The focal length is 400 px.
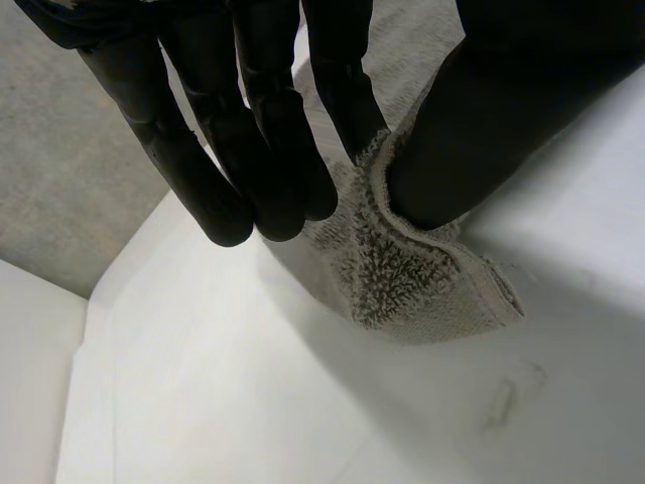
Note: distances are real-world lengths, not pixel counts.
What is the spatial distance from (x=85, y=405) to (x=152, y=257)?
168 millimetres

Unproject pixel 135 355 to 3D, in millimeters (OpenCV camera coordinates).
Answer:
(-155, 91, 325)

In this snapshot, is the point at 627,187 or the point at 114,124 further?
the point at 114,124

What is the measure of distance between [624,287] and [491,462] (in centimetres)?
6.1

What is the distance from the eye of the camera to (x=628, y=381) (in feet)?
0.32

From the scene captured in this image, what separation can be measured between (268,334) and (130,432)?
0.435ft

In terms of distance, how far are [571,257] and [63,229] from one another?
62.5 cm

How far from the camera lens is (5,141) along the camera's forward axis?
0.50m

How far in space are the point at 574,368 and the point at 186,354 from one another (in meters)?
0.23

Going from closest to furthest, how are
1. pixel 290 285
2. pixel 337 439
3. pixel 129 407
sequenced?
pixel 337 439 < pixel 290 285 < pixel 129 407

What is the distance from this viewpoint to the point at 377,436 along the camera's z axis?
0.14m

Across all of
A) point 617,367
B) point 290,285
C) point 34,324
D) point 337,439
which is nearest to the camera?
point 617,367

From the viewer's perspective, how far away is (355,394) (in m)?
0.15

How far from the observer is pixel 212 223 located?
0.12 meters

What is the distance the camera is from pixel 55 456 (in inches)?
12.68

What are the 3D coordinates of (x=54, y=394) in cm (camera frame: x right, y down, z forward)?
(-25.9, 14.4, 37.8)

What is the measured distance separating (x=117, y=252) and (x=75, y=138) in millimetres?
171

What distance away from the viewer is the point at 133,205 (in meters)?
0.59

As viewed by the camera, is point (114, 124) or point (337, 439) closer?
point (337, 439)

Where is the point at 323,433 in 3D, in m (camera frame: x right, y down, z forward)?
(0.000, 0.073, 0.153)

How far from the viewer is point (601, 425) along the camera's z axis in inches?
3.80

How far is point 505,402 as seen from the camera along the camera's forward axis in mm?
114

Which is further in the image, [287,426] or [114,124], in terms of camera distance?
[114,124]
